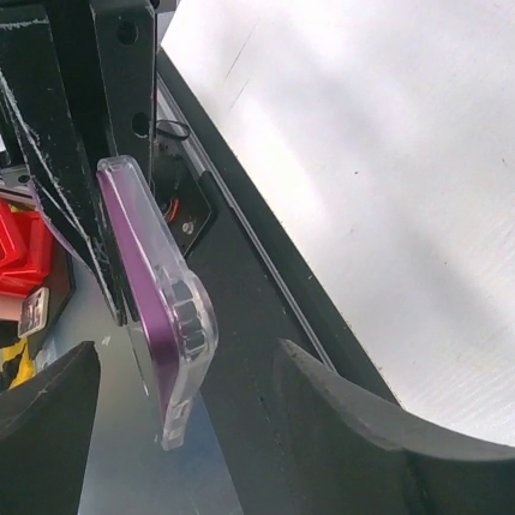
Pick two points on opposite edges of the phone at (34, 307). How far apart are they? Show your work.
Physical size ~ 8.4 cm
Endpoints: (30, 334), (38, 289)
Size in pixels = sqrt((38 - 30)**2 + (334 - 289)**2) = 46 px
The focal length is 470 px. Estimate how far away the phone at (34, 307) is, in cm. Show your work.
Depth = focal length * physical size / size in pixels = 470 * 8.4 / 46 = 85.8 cm
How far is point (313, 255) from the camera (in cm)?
36.2
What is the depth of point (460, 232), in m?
0.27
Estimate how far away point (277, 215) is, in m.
0.40
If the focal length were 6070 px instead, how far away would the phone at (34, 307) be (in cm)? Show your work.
Depth = focal length * physical size / size in pixels = 6070 * 8.4 / 46 = 1108.4 cm
